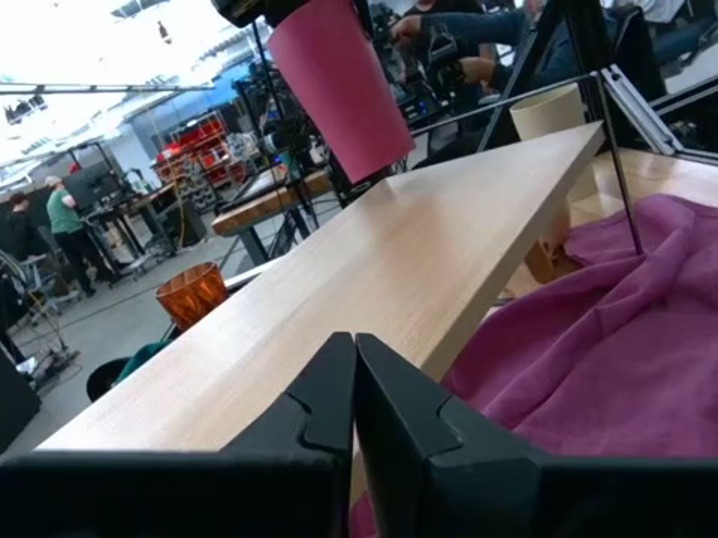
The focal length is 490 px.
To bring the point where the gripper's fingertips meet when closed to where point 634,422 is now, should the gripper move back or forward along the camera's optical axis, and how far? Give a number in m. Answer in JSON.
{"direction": "forward", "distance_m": 0.168}

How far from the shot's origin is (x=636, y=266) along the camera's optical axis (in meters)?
0.39

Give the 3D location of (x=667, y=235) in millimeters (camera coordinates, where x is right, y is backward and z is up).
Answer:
(260, -431, 28)

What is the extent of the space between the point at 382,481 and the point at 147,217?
573.9 centimetres

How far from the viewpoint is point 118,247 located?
5.05m

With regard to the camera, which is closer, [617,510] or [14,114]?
[617,510]

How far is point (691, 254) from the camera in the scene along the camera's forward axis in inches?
15.63

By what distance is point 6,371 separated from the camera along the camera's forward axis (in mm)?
3070

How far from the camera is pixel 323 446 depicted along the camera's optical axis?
5.9 cm

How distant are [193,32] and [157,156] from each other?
1320 millimetres

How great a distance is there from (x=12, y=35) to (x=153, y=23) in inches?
48.95

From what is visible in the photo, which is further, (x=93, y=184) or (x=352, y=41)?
(x=93, y=184)

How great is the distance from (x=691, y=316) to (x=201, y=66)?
210.85 inches

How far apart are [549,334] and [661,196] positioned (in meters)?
0.20

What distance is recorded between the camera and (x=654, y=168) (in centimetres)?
63.9

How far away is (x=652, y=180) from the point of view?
608 mm

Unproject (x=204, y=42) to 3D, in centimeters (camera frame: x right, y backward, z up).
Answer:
(-158.4, -482.7, 231.7)

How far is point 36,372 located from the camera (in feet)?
11.43

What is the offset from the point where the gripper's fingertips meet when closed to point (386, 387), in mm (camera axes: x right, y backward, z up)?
(4, 32, 1)

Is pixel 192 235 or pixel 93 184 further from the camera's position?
pixel 192 235

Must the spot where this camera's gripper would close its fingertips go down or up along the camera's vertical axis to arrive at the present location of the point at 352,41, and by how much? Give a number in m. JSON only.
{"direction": "up", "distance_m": 0.191}

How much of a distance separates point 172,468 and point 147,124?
561.1 cm

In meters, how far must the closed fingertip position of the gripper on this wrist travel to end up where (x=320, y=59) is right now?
0.31

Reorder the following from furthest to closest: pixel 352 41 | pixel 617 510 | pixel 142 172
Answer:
pixel 142 172 > pixel 352 41 > pixel 617 510

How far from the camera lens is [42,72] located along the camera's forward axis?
4200 millimetres

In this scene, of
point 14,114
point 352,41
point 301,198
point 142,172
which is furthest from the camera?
point 142,172

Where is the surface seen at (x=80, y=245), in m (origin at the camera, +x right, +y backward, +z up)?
(-2.814, -4.643, 0.234)
